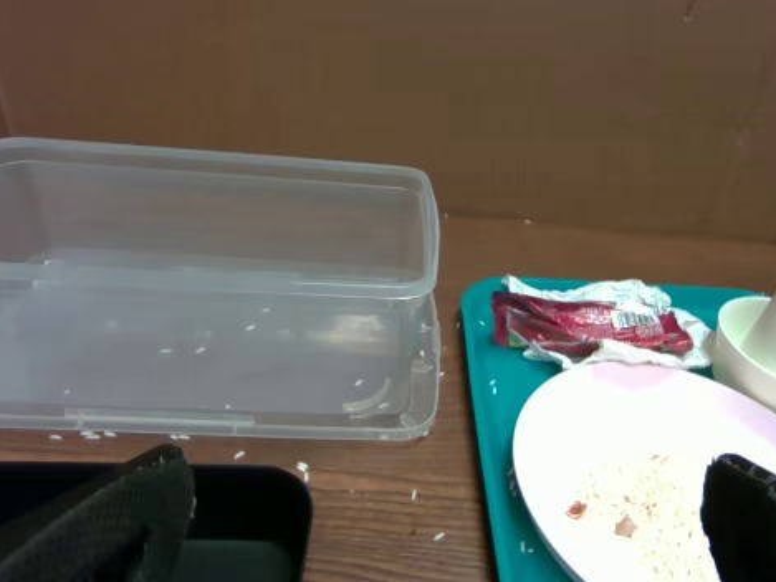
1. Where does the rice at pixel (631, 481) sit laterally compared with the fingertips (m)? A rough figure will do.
Right by 0.10 m.
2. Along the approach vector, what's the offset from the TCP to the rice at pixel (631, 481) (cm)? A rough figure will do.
15 cm.
